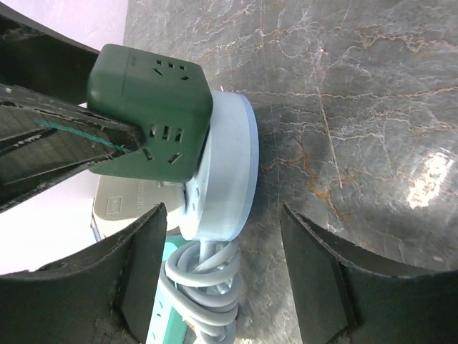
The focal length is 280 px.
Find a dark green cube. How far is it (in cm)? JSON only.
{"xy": [159, 93], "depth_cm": 12.6}
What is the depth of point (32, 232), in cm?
62.4
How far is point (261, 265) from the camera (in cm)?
20.0
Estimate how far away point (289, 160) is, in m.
0.18
